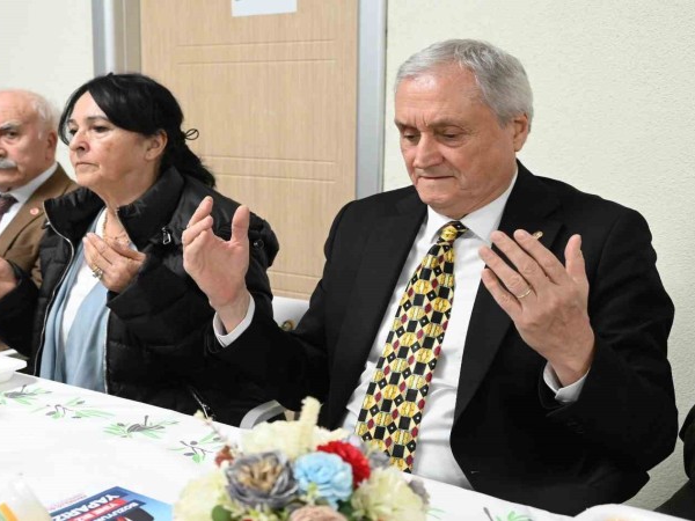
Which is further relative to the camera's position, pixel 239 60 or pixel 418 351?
pixel 239 60

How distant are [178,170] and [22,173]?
862 millimetres

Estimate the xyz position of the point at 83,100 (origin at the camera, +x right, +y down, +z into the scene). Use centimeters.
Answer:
(-71, -43, 226)

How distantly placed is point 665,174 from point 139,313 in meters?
1.55

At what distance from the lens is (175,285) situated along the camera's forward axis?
6.59 feet

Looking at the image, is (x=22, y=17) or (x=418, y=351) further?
(x=22, y=17)

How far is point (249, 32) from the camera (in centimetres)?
343

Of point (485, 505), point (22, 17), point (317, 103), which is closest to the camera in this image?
point (485, 505)

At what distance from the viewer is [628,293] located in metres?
1.59

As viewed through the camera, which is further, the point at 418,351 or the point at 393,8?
the point at 393,8

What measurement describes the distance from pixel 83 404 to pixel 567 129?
172cm

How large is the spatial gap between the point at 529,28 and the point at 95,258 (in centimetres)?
154

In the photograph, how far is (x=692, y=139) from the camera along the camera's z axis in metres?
2.43

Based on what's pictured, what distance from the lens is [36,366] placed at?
230cm

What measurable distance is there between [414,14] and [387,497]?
2390 millimetres

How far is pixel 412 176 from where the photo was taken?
5.77ft

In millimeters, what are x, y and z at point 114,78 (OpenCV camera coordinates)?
(-641, -501, 2294)

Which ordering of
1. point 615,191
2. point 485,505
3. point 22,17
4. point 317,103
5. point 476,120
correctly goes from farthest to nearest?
point 22,17
point 317,103
point 615,191
point 476,120
point 485,505

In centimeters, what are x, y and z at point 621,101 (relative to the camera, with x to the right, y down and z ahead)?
(82, -48, 255)

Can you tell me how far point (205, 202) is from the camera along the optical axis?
5.53ft

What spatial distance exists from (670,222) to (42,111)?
2.16 meters

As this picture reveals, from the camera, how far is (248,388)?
7.29 ft

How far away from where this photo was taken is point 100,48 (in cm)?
374
